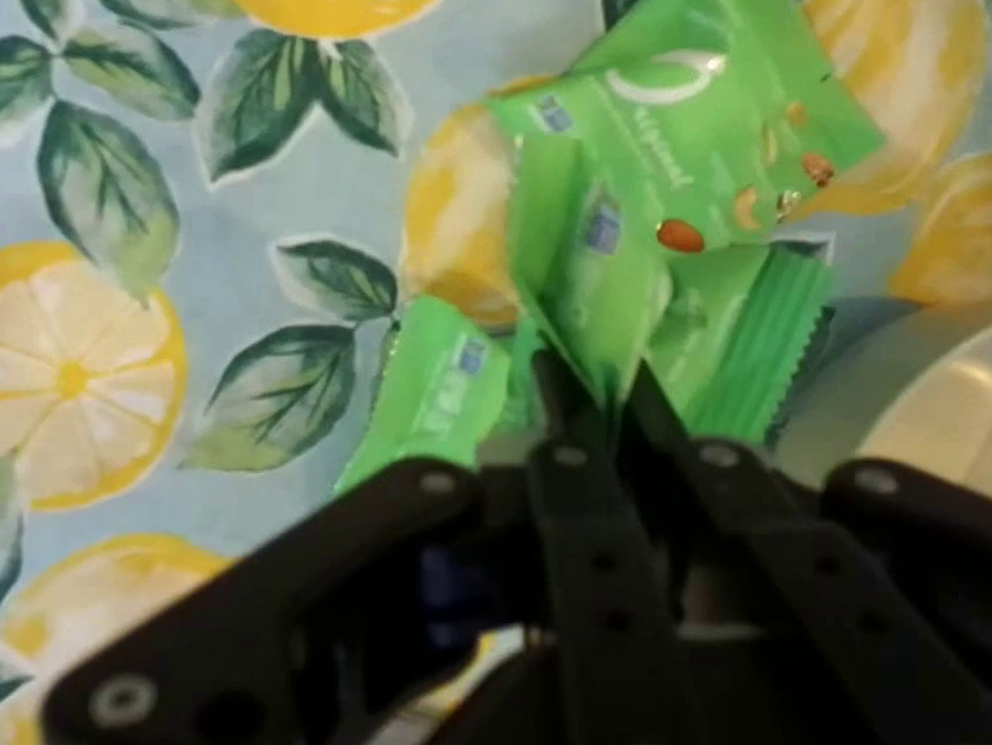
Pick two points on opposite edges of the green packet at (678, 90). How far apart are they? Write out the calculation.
True span ≈ 7.3 cm
Edge pixels: (622, 19), (780, 219)
Span in the image = √((780 − 622)² + (219 − 19)²) = 255 px
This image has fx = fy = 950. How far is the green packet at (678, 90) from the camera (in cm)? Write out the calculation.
Depth = focal length × true span / span in the image = 950 × 7.3 / 255 = 27.2 cm
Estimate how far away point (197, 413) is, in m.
0.279
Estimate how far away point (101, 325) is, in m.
0.269
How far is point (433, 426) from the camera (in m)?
0.267
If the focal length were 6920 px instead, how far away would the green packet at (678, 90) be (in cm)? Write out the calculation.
Depth = focal length × true span / span in the image = 6920 × 7.3 / 255 = 198.1 cm
